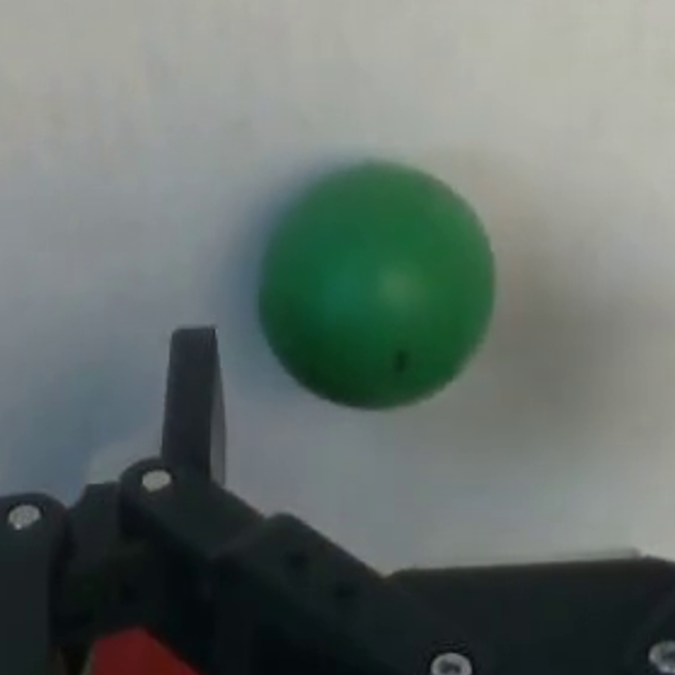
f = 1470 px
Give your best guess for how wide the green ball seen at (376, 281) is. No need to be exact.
42 mm

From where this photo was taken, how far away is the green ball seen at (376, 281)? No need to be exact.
252 mm

